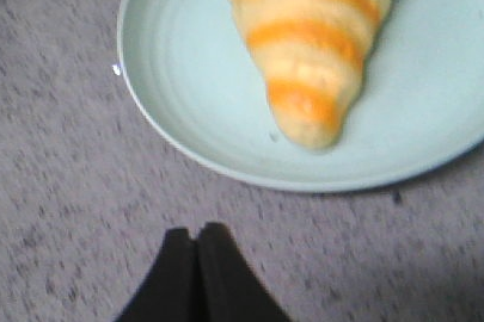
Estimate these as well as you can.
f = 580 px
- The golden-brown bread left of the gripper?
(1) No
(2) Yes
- (1) No
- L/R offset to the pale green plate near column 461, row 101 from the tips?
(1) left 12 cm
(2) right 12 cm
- (2) right 12 cm
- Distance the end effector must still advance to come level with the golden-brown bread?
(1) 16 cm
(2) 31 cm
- (1) 16 cm
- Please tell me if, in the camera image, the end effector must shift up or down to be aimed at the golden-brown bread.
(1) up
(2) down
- (1) up
